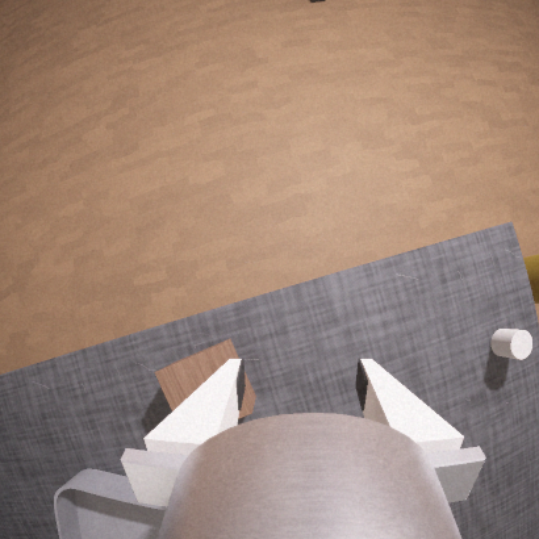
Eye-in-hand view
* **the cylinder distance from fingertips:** 24cm
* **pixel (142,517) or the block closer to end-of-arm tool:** the block
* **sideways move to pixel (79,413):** 21cm to the left
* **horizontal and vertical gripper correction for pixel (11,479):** 33cm to the left, 22cm down
